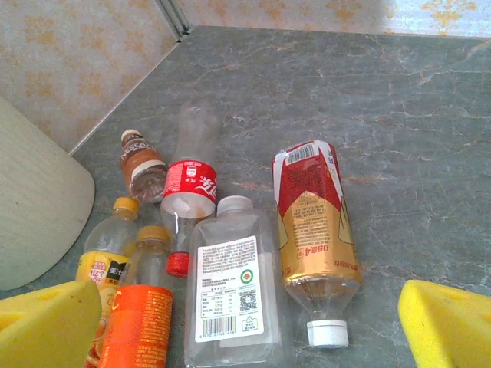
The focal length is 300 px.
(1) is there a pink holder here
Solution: no
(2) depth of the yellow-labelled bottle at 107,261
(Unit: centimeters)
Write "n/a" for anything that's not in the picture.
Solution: 32 cm
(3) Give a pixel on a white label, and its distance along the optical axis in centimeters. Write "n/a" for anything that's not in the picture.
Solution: 230,299, 25 cm
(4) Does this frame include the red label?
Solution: yes
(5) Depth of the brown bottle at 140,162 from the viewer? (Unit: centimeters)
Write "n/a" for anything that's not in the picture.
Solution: 38 cm
